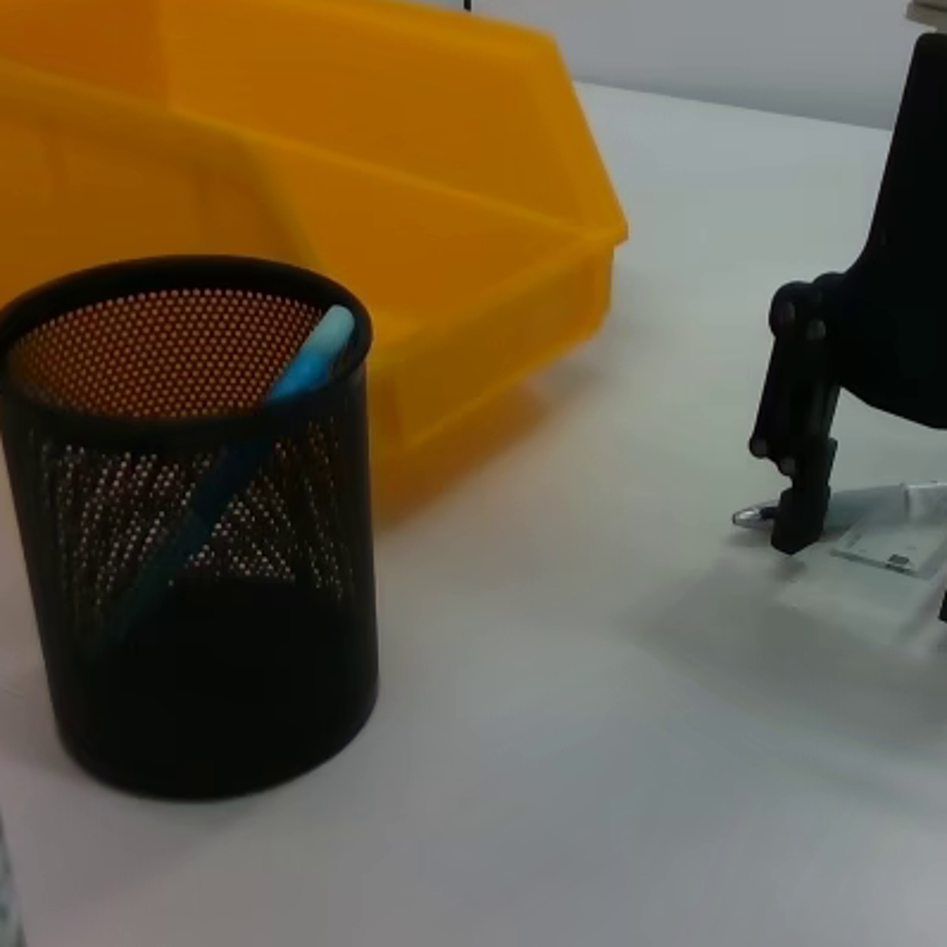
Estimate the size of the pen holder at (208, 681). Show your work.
Actual size: about 12.9 cm
Edges: (173, 258), (184, 798)
Size in the image = sqrt((184 - 173)^2 + (798 - 258)^2) = 540 px
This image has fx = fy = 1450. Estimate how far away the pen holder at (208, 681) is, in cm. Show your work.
Depth = focal length * actual size / size in the image = 1450 * 12.9 / 540 = 34.6 cm
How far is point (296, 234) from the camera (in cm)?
39.5
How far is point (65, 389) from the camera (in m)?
0.347
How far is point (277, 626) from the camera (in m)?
0.329
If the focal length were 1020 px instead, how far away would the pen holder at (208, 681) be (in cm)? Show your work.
Depth = focal length * actual size / size in the image = 1020 * 12.9 / 540 = 24.4 cm
